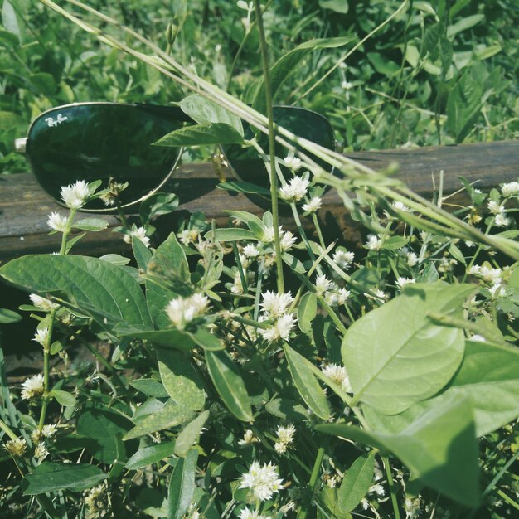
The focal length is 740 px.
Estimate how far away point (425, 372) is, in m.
0.23
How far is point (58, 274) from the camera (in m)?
0.26
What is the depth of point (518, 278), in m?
0.30
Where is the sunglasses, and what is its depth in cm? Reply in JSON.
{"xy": [133, 147], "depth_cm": 36.9}
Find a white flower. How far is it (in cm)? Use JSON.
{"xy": [262, 480], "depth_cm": 25.7}
